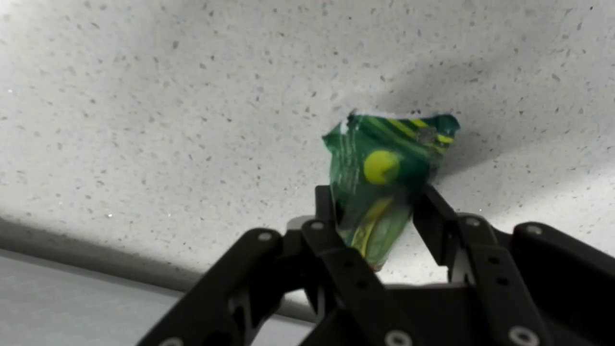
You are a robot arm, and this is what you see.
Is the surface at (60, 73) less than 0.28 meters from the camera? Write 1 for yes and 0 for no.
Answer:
1
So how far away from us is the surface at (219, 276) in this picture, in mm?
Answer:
100 millimeters.
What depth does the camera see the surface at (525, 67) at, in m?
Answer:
0.166 meters.
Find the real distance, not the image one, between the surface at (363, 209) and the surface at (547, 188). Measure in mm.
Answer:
135 millimeters.
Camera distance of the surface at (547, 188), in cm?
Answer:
20.7 centimeters.
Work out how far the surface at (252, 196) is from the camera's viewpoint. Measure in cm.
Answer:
19.3 centimeters.
